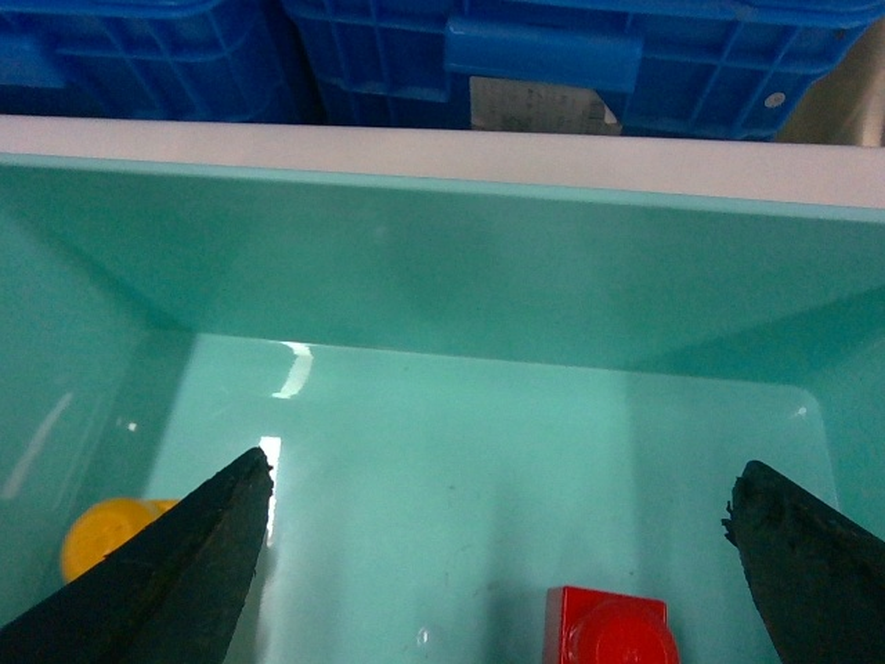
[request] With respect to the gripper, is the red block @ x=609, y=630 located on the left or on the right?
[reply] Confirmed: right.
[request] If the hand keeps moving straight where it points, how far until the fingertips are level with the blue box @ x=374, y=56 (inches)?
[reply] That'd be 11.4 in.
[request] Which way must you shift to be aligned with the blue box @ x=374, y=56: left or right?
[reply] Left, judging by the image.
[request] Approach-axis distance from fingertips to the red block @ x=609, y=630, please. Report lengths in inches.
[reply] Something like 0.4 in.
